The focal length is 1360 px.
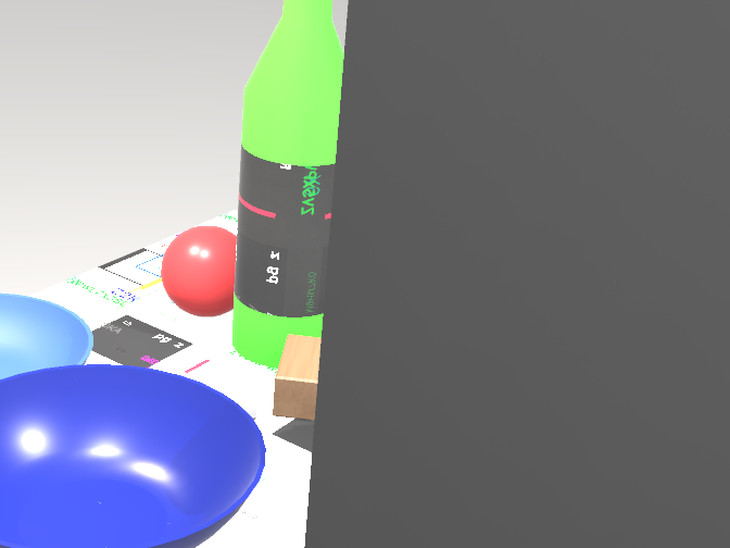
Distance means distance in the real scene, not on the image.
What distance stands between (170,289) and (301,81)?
7.93 inches

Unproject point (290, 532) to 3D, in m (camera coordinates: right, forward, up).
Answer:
(-0.037, 0.678, -0.129)

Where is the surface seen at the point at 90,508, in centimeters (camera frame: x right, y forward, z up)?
(-15.5, 76.9, -13.2)

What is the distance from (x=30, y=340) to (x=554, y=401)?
517mm

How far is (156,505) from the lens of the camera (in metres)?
0.777

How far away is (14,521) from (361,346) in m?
0.295

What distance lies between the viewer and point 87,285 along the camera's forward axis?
1029 mm

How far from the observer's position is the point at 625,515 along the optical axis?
0.494m

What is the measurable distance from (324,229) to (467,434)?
387mm

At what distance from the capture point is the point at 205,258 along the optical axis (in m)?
0.959

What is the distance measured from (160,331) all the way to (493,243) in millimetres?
517

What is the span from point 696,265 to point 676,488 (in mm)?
84

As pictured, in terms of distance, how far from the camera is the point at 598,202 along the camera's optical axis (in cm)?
46.3

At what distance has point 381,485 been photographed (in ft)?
1.870

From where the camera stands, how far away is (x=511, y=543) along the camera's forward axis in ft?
1.749

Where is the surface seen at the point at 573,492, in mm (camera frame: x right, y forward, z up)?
(78, 506, -82)

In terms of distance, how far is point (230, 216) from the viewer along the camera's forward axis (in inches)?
46.03

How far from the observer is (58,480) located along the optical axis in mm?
790
